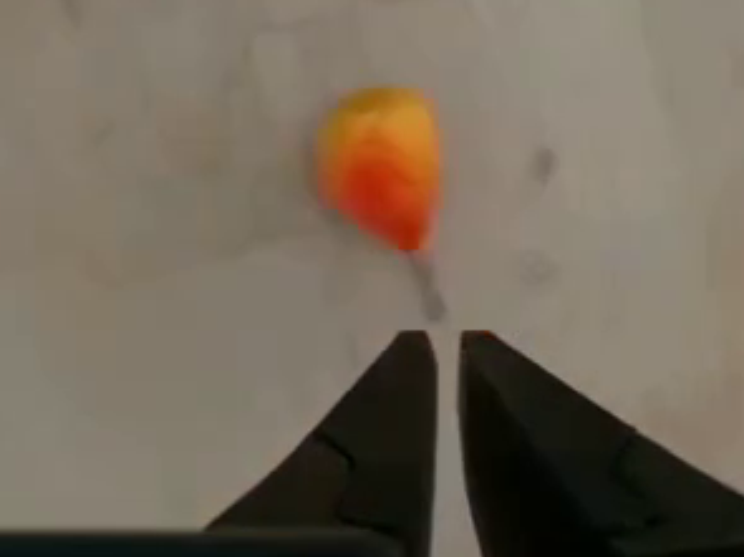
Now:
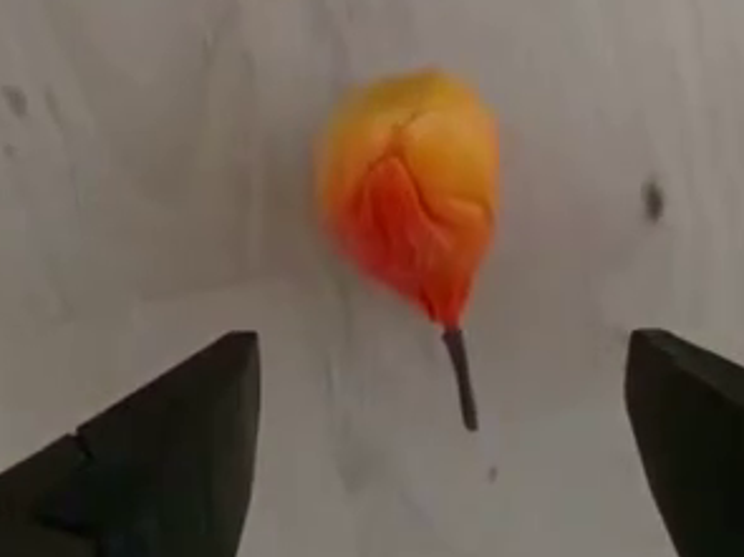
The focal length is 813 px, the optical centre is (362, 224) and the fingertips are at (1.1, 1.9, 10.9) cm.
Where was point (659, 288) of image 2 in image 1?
[555, 222]
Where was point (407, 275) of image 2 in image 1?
[388, 213]
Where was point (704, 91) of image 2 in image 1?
[572, 86]
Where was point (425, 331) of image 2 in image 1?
[397, 260]
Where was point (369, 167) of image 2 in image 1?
[356, 152]
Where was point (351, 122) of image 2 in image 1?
[340, 124]
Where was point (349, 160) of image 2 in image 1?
[344, 142]
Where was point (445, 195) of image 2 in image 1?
[409, 167]
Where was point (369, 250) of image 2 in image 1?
[363, 207]
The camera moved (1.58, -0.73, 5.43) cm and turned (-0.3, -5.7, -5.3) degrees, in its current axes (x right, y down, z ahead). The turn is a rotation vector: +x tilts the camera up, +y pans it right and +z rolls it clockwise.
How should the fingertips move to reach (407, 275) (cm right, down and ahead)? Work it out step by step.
Same point in image 1: (388, 213)
Lens distortion: small
With the camera's turn undone = (388, 213) rotated by (0.3, 5.7, 5.3) degrees = (470, 215)
Disparity in x = 470 - 407 = 63 px
Pixels from centre = 470 - 362 = 108 px
Depth = (focal length · move right - pixels from centre · move ahead) / disparity = (813 · 1.58 - 108 · 5.43) / 63 = (1284.54 - 586.44) / 63 = 698.1 / 63 = 11.1 cm
Right of the camera = (x - centre x) · depth / focal length = (407 - 362) · 11.1 / 813 = 0.6 cm
Down from the camera = (y - centre y) · depth / focal length = (275 - 224) · 11.1 / 813 = 0.7 cm
From the fingertips = (right, down, depth) - fingertips = (0.6, 0.7, 11.1) - (1.1, 1.9, 10.9) = (-0.5, -1.2, 0.2) cm
Between the fingers? maybe
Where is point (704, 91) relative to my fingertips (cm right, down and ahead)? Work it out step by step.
Same point in image 1: (572, 86)
Lens distortion: small
With the camera's turn undone = (572, 86) rotated by (0.3, 5.7, 5.3) degrees = (674, 102)
Disparity in x = 674 - 704 = -30 px
Pixels from centre = 674 - 362 = 312 px
Depth = (focal length · move right - pixels from centre · move ahead) / disparity = (813 · 1.58 - 312 · 5.43) / (-30) = (1284.54 - 1694.16) / (-30) = -409.62 / (-30) = 13.7 cm
Right of the camera = (x - centre x) · depth / focal length = (704 - 362) · 13.7 / 813 = 5.8 cm
Down from the camera = (y - centre y) · depth / focal length = (91 - 224) · 13.7 / 813 = -2.2 cm
From the fingertips = (right, down, depth) - fingertips = (5.8, -2.2, 13.7) - (1.1, 1.9, 10.9) = (4.7, -4.1, 2.8) cm
Between the fingers? no
